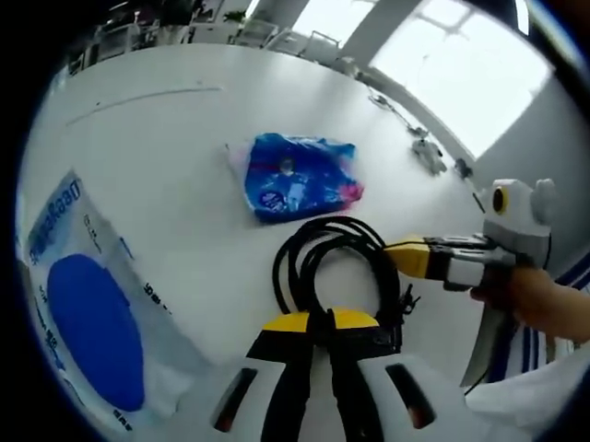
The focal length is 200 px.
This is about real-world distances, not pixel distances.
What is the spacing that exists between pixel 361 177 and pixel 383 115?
0.53m

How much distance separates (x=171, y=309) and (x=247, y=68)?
515 mm

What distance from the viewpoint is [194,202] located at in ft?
0.43

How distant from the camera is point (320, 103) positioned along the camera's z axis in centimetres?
36.5

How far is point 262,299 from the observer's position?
0.12 metres

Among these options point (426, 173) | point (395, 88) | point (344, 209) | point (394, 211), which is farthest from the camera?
point (395, 88)

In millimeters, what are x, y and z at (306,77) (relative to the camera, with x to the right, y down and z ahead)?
(-23, -458, 472)

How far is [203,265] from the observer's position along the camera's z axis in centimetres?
11.2

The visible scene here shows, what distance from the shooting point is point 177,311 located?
0.291 feet

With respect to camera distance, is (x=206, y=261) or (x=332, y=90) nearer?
(x=206, y=261)

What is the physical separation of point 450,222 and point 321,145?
349 millimetres

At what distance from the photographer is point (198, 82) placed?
0.739 feet

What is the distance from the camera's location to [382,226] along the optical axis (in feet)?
0.73

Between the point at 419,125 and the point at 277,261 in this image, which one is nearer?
the point at 277,261

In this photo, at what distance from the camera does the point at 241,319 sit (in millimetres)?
107

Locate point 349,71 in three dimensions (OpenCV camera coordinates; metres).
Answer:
(0.347, -1.516, 1.434)

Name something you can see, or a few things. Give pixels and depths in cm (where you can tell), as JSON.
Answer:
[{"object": "black cable coil", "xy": [333, 227]}, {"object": "blue tissue pack", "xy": [300, 175], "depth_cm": 18.3}, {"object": "white table", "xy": [157, 167], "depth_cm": 12.6}, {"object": "blue disc", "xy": [88, 323]}]

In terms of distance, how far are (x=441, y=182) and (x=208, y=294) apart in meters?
0.62
